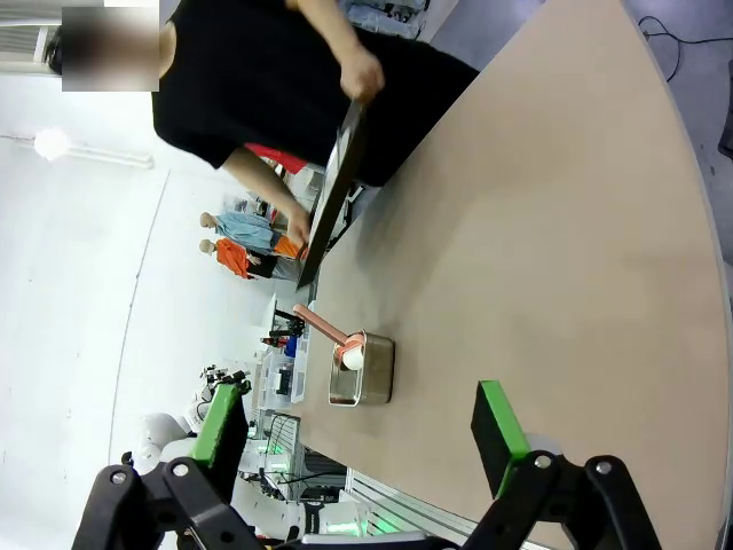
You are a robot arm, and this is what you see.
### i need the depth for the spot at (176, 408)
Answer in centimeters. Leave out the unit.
468.2

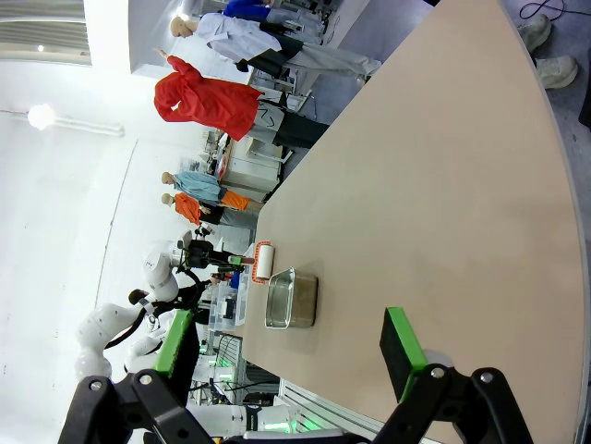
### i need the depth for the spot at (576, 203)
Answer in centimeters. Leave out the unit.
20.6

